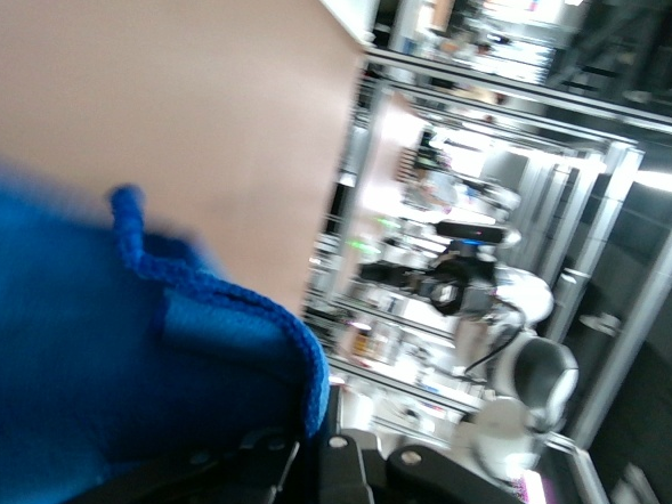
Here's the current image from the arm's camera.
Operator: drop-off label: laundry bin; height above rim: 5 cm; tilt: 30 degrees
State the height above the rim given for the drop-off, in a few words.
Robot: 5 cm
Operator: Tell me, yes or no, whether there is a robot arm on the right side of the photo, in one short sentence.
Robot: Yes, there is a robot arm on the right side.
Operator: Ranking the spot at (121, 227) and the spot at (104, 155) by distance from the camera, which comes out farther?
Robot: The spot at (104, 155)
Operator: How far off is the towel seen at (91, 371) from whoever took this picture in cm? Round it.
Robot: 14 centimeters
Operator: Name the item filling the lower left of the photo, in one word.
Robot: Cloth
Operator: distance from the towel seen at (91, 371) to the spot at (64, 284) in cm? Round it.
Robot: 3 centimeters
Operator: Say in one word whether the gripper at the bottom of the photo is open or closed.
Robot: Closed
